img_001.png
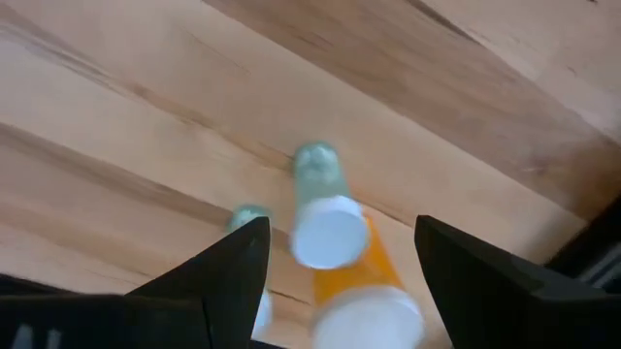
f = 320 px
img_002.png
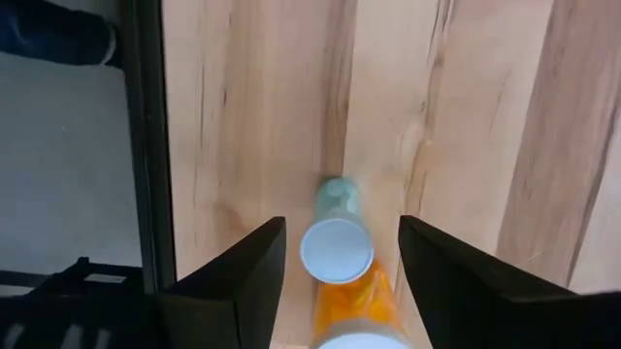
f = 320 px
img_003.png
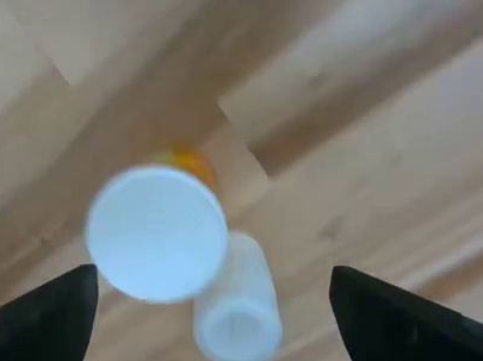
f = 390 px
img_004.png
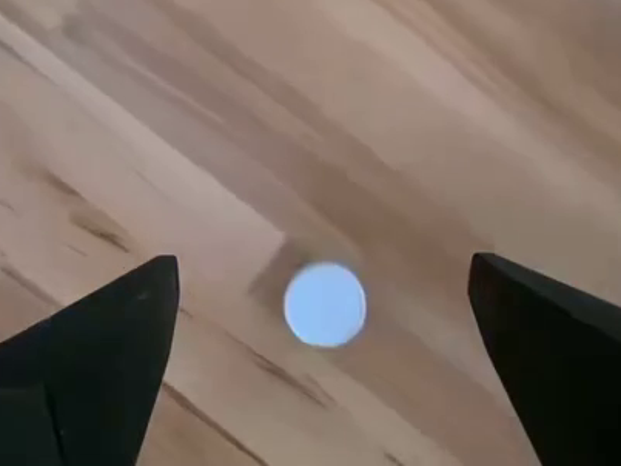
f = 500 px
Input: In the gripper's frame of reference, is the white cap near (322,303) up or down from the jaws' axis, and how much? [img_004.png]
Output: 0.033 m down
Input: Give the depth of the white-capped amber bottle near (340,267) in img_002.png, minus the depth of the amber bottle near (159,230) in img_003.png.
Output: 0.021 m
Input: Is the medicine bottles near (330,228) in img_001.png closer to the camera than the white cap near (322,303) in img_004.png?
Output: yes
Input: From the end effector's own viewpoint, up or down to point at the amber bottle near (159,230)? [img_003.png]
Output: up
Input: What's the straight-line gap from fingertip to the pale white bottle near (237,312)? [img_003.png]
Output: 0.027 m
